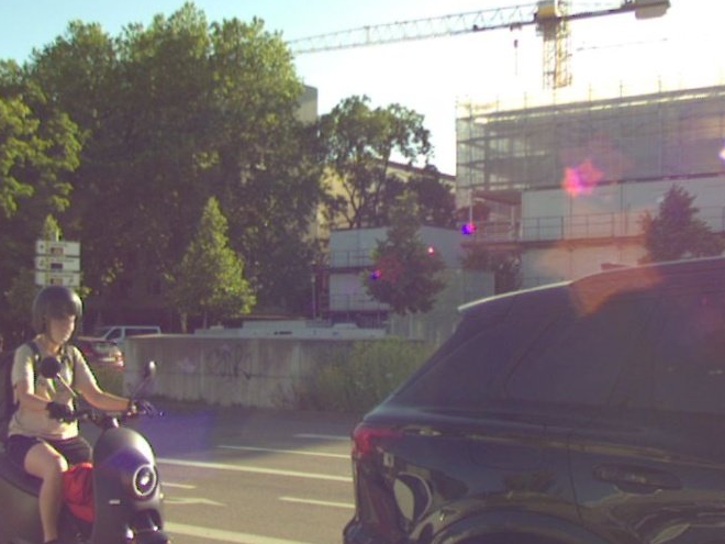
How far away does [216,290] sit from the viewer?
40.1 meters

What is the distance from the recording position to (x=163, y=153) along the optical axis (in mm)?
73114

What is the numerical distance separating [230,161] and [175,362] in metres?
62.8

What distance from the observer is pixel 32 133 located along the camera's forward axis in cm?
6400

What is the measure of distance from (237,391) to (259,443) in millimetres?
3672

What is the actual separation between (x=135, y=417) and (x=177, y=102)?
246 feet

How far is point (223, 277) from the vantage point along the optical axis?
4042 cm

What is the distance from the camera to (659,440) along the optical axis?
3114mm

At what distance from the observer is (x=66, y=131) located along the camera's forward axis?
67894mm

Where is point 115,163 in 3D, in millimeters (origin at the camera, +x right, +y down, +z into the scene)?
(-17632, -7481, 76794)

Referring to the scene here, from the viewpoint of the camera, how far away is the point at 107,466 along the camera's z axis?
582cm

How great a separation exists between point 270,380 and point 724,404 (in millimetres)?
13867

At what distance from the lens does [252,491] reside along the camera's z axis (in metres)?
9.53

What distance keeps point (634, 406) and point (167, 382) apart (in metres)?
15.1

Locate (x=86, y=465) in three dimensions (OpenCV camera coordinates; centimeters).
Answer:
(-148, 101, 572)

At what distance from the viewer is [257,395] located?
55.1ft

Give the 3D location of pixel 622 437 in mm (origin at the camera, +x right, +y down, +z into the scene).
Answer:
(718, 454, 3151)
